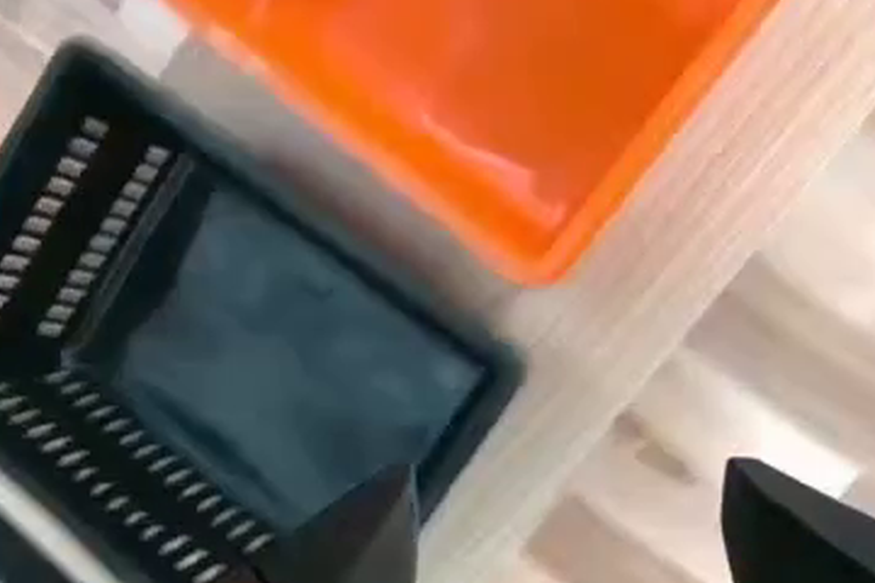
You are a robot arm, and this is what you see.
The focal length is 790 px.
In the pointing direction, the distance still to close between the jaws and the black basket at pixel 108,166 is 15.7 centimetres.
Measured from the camera, the orange basket at pixel 501,49 is 24.8 centimetres away.
To bring the jaws onto the orange basket at pixel 501,49 vertically in the wrist view, the gripper should travel 6.0 centimetres up.
In the camera picture, the jaws need to travel toward the black basket at pixel 108,166 by going up.
Measured left/right from the fingertips, the black basket at pixel 108,166 sits 13.4 centimetres to the left.
